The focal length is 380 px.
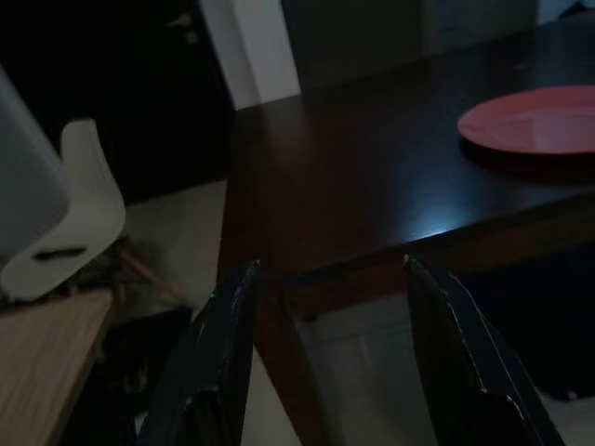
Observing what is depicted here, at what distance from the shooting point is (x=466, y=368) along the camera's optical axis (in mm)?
70

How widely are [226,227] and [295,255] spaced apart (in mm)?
114

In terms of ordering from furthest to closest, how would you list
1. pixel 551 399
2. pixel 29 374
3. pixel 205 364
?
pixel 551 399
pixel 29 374
pixel 205 364

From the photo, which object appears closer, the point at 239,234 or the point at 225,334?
the point at 225,334

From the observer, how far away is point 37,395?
0.260 m

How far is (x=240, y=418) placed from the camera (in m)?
0.077

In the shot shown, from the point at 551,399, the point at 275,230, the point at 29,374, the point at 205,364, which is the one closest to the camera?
the point at 205,364

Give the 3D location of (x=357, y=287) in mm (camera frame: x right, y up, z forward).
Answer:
(49, -62, 342)

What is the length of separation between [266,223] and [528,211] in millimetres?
247

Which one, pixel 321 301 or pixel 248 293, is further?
pixel 321 301

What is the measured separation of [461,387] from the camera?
71mm

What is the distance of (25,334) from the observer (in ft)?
1.031

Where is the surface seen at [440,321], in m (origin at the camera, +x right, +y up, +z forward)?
(0.030, -0.022, 0.083)

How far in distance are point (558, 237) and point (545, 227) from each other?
0.059 ft

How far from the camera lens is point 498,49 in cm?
82.9

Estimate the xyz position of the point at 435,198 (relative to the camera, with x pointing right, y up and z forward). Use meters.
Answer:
(0.128, 0.019, 0.370)

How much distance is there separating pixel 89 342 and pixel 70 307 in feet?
0.178

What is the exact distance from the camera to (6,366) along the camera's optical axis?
0.290m

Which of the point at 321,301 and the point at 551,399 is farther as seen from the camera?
the point at 551,399

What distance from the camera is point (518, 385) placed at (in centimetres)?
6.5

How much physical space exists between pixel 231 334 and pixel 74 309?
31.3 centimetres

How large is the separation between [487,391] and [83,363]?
0.297 meters

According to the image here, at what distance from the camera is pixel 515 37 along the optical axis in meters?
0.856
